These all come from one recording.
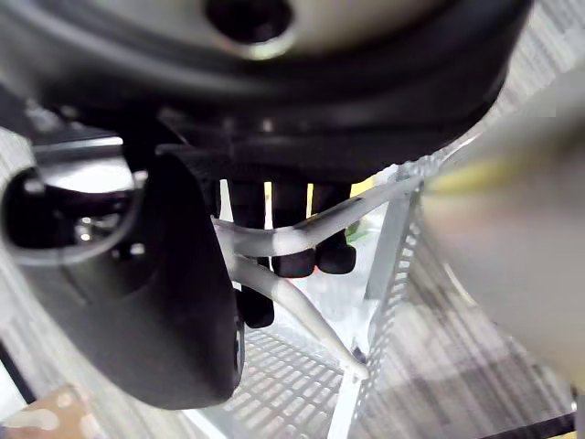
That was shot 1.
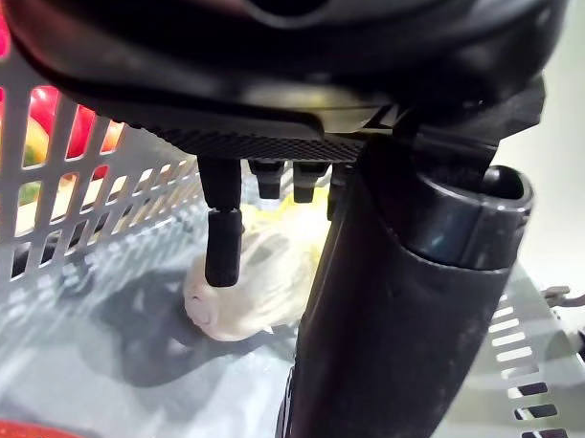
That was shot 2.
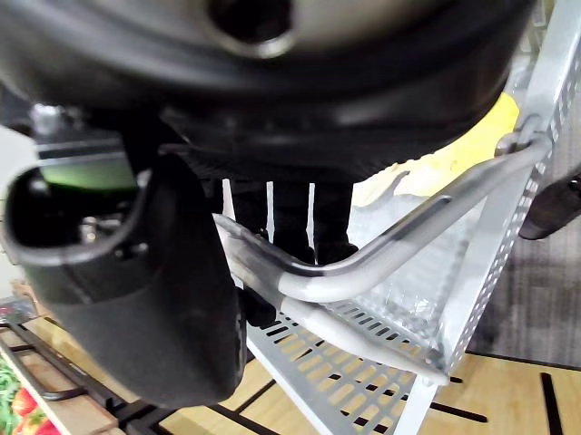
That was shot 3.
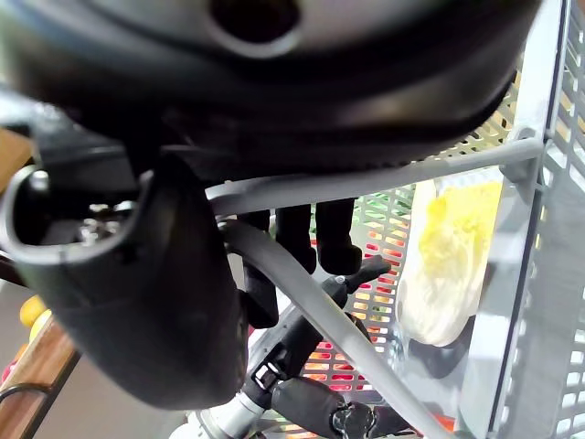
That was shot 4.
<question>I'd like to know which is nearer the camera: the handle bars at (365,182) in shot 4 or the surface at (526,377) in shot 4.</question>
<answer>the handle bars at (365,182) in shot 4</answer>
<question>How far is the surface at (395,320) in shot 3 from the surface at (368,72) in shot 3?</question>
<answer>32.7 cm</answer>
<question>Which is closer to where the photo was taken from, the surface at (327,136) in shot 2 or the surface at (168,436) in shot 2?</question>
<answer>the surface at (327,136) in shot 2</answer>
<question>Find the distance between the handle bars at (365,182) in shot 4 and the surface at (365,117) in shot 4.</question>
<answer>3.1 cm</answer>
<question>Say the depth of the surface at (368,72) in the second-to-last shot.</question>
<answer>4.7 cm</answer>
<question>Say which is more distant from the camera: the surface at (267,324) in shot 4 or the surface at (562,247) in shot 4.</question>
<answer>the surface at (562,247) in shot 4</answer>
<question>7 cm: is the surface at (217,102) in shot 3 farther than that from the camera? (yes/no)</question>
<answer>no</answer>
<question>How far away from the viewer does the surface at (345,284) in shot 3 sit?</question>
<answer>7.2 cm</answer>
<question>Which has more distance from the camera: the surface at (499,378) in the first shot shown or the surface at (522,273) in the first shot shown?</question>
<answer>the surface at (499,378) in the first shot shown</answer>
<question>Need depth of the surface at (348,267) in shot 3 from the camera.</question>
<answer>7.3 cm</answer>
